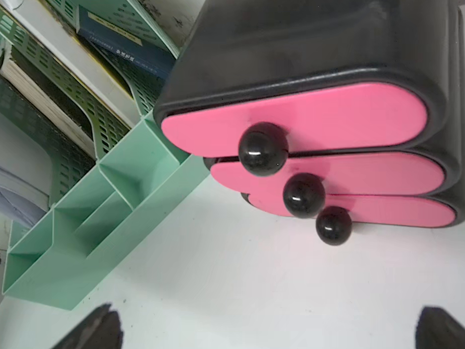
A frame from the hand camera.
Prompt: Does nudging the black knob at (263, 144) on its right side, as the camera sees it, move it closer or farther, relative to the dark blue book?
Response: closer

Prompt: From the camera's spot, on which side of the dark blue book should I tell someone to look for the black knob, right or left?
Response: right

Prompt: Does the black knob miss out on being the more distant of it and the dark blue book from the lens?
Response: yes

